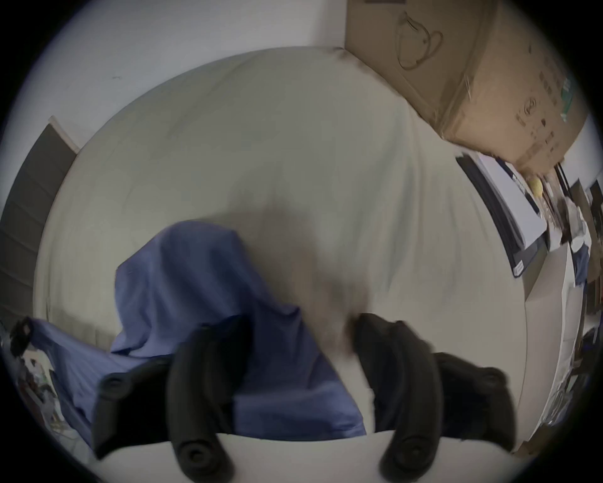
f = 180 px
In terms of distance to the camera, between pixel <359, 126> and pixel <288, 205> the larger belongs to pixel <359, 126>.
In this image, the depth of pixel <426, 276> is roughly 12.3 cm.
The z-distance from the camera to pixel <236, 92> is 22.5 cm.
